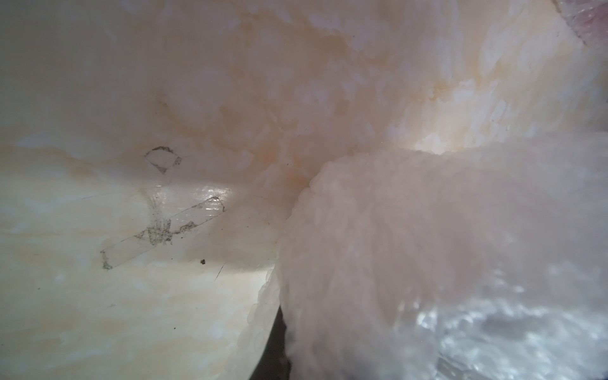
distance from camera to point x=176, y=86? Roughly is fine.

93 millimeters

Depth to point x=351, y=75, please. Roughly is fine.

118 millimeters

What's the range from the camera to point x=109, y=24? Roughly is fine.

78 millimeters

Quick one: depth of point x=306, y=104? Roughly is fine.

116 millimeters

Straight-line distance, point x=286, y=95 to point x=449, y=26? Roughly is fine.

107 millimeters

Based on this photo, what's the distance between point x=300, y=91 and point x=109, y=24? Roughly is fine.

78 millimeters

